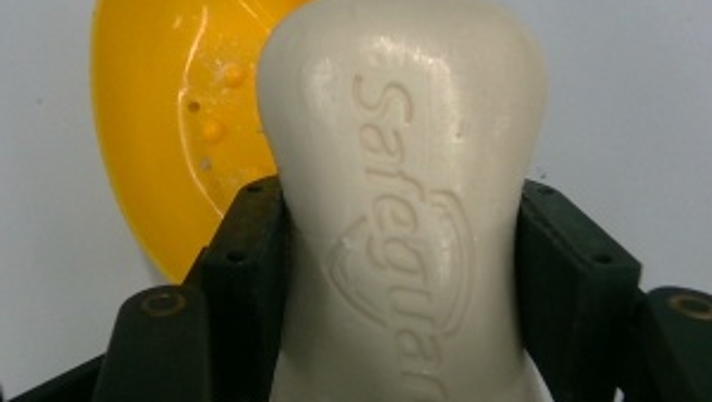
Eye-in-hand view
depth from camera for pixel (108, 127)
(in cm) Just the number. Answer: 14.3
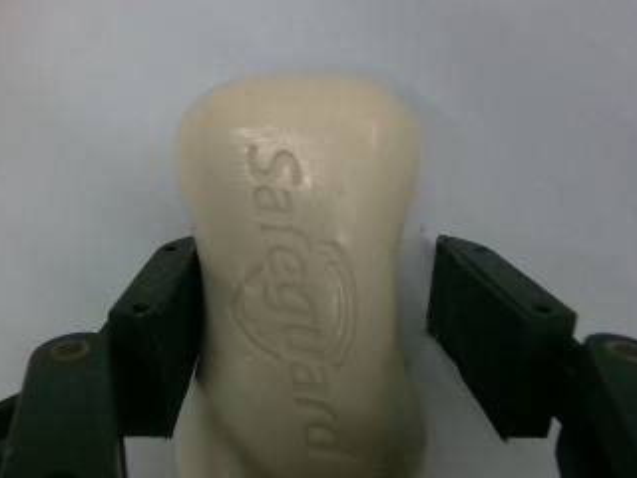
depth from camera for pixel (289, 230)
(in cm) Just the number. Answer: 6.7
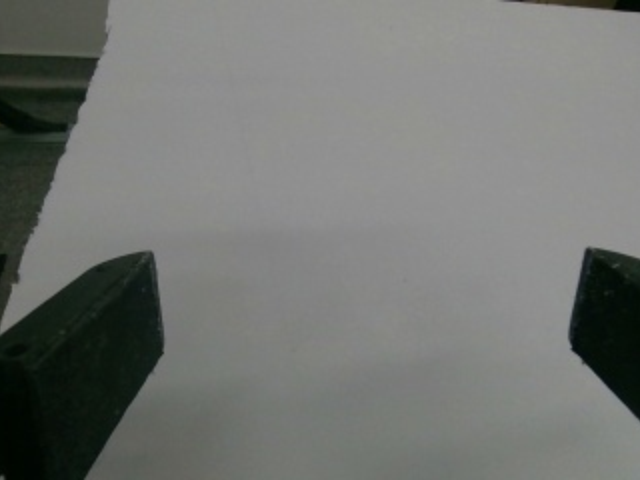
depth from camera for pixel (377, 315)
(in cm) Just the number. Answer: 19.6
